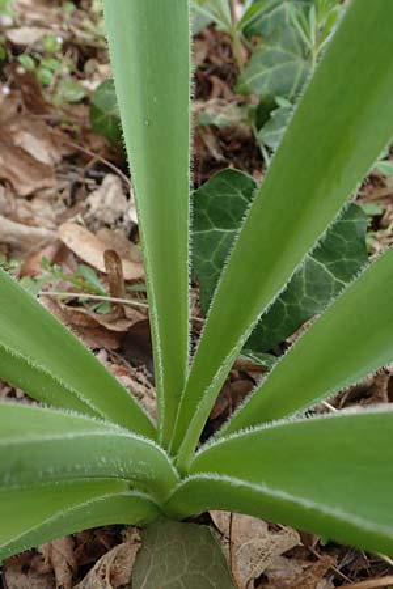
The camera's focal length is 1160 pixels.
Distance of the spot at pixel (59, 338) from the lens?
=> around 38.8cm
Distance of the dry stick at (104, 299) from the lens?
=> around 48.2cm
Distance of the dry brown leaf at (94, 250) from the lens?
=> around 53.0cm
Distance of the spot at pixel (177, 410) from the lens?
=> around 40.1cm
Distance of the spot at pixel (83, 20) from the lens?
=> around 66.7cm
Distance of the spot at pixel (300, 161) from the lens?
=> around 34.6cm
